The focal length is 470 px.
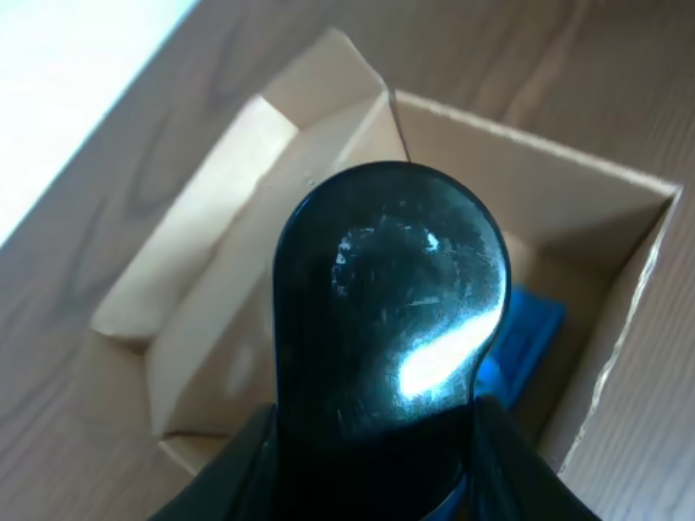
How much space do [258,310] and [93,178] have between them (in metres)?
0.28

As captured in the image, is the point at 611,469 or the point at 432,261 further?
the point at 611,469

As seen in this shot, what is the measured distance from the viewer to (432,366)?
84mm

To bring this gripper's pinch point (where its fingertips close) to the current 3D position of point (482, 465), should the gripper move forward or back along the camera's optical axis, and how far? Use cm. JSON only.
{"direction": "back", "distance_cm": 2.7}

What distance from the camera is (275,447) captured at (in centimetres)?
8.1

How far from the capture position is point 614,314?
19.9cm

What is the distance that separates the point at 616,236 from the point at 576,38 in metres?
0.19

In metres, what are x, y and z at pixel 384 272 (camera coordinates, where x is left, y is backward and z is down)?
(-0.007, -0.084, 0.002)

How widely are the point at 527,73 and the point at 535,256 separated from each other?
142 mm

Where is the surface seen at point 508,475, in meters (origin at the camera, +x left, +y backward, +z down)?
(-0.022, -0.062, 0.029)

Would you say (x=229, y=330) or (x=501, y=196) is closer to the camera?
(x=229, y=330)

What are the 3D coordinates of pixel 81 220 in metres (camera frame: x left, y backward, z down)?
(0.219, -0.395, -0.033)

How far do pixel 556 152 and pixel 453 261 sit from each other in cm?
14.3

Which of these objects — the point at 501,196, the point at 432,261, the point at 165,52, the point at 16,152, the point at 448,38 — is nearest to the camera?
the point at 432,261

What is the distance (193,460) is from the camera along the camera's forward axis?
19.0cm

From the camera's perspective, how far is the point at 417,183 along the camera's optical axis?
0.09m

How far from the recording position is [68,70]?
1.330 ft

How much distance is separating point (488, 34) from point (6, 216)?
42.5 centimetres

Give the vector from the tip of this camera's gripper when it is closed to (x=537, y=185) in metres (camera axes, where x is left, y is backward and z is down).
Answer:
(-0.091, -0.133, -0.071)

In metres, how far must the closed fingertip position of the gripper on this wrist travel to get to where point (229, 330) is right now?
0.13

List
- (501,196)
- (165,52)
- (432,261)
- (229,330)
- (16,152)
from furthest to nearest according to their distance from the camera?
(165,52) → (16,152) → (501,196) → (229,330) → (432,261)

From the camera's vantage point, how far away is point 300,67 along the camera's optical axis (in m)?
0.28

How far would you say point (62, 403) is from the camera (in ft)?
1.09

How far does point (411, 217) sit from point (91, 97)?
1.450 feet

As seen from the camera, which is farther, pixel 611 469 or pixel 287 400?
pixel 611 469

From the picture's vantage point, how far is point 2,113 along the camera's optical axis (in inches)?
14.96

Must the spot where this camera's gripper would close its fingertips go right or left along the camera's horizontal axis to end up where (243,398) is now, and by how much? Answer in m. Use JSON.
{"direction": "left", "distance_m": 0.054}
